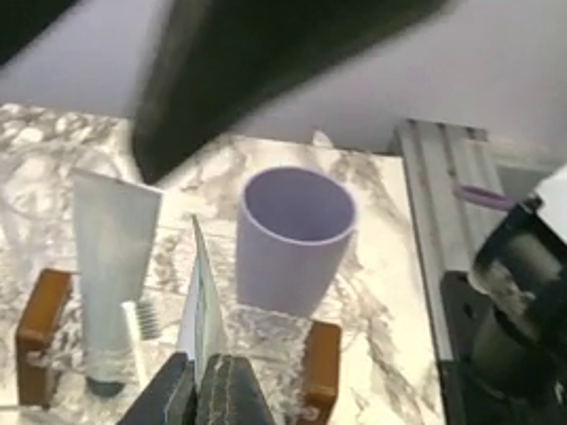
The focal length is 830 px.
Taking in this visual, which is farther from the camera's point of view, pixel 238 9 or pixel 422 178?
pixel 422 178

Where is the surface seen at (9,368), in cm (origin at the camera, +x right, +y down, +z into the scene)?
(-18.1, 10.3, 53.5)

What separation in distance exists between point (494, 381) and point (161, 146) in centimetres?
47.8

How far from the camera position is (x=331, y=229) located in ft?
1.899

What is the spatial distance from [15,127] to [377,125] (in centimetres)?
35.0

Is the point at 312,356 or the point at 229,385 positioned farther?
the point at 312,356

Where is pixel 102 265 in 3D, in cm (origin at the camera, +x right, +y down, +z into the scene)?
(-9.8, 2.9, 44.6)

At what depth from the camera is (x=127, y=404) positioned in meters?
0.530

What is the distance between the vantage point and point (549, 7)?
76.1 centimetres

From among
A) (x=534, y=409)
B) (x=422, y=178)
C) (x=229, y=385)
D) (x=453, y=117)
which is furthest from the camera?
(x=453, y=117)

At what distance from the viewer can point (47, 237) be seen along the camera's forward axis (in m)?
0.630

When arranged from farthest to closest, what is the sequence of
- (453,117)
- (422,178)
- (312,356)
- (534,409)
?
(453,117)
(422,178)
(534,409)
(312,356)

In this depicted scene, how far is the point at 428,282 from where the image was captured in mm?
672

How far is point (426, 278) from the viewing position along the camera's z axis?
2.218 feet

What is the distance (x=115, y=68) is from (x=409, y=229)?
0.306 metres

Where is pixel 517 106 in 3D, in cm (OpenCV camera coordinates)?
(22.7, -10.2, 82.9)

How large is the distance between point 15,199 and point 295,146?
0.856ft

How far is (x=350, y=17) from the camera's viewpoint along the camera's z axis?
0.172 metres

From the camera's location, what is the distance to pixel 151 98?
144 mm

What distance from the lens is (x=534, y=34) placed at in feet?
2.553

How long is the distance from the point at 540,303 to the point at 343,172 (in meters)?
0.291

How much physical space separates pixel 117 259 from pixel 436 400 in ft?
0.870

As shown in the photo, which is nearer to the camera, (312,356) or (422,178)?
(312,356)
